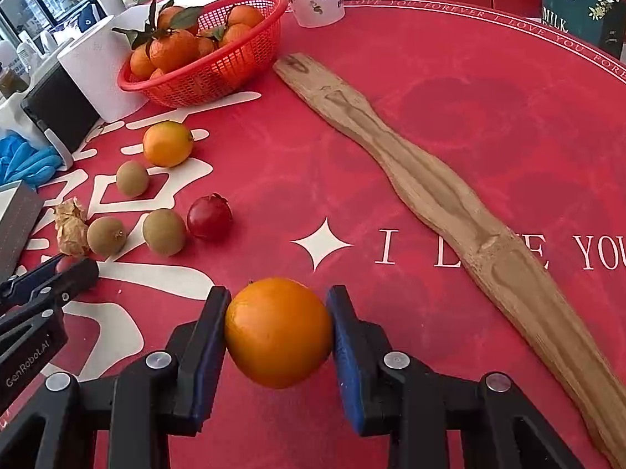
With respect to the picture, does the long wooden strip head down or up to reach the orange at (278, 331)?
down
In the wrist camera image, does the orange at (278, 331) need to be moved right or left to be at the long wooden strip?
right
Is the orange at (278, 331) narrower than a width of 2 centimeters?
no
